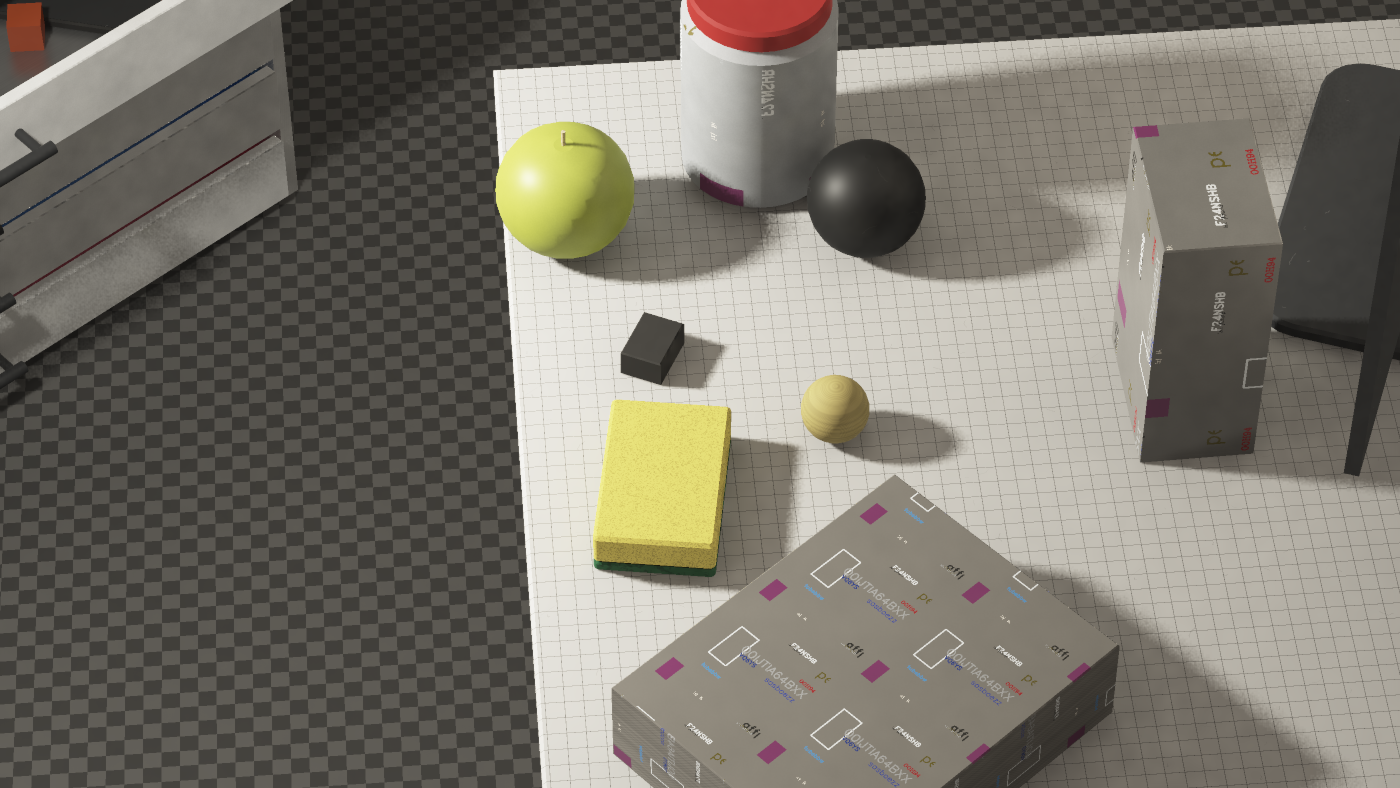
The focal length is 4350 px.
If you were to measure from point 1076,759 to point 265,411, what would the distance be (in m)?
1.499

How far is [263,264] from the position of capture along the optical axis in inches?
146.26

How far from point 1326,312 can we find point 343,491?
1.305 meters

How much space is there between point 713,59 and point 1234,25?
159.0 centimetres

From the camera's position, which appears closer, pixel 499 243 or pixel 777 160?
pixel 777 160

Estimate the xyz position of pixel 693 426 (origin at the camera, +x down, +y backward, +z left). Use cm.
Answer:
(1.7, -233.7, 0.3)

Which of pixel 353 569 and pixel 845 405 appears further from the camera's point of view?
pixel 353 569

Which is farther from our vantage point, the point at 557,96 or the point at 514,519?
the point at 514,519

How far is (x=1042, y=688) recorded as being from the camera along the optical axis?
7.153 feet

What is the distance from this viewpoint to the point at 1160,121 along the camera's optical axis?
8.294 feet

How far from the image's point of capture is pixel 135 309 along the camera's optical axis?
368.0cm

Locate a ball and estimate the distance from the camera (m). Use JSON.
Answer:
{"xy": [866, 198], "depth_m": 2.407}

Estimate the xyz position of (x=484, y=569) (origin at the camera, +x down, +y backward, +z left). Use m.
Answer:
(0.141, -3.491, 0.173)

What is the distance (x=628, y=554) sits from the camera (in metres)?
2.292

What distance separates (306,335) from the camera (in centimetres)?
366.0

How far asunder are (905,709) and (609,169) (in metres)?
0.402

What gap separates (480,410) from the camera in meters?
3.604

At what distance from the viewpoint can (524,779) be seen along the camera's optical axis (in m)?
3.351
